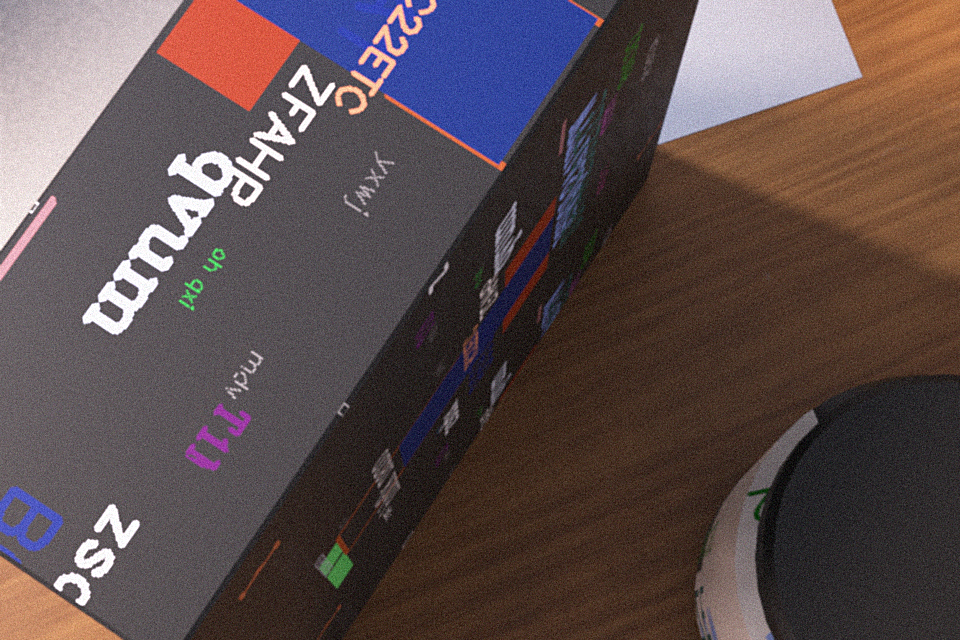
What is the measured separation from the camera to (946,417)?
1.303 ft

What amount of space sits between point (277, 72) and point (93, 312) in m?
0.05

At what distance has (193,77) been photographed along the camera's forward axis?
0.30 m

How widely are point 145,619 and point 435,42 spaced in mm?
99

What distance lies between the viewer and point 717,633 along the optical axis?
454 mm

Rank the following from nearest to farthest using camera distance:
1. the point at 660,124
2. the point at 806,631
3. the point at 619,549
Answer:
the point at 806,631, the point at 660,124, the point at 619,549

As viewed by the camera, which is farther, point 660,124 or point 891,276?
point 891,276

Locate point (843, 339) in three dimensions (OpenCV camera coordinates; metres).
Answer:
(0.095, 0.005, 0.508)

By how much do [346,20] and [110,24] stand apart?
23.7 centimetres

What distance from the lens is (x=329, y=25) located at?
1.001 feet

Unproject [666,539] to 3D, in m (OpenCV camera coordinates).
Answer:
(0.048, 0.056, 0.497)

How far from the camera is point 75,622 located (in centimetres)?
49.2

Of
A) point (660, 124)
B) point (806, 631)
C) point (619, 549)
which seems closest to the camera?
point (806, 631)

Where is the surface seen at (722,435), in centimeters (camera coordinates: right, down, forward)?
(6.3, 3.0, 50.3)

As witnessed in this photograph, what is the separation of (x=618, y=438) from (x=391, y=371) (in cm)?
19.9

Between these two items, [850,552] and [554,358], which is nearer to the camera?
[850,552]

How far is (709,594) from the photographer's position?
45.8 cm

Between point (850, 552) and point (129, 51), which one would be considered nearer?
point (850, 552)

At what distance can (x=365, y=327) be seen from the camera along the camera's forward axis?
0.29m

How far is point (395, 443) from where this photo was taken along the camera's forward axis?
0.36 meters

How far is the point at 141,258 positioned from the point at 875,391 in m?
0.17

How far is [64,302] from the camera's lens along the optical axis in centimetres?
29.5

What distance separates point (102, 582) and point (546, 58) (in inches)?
4.12
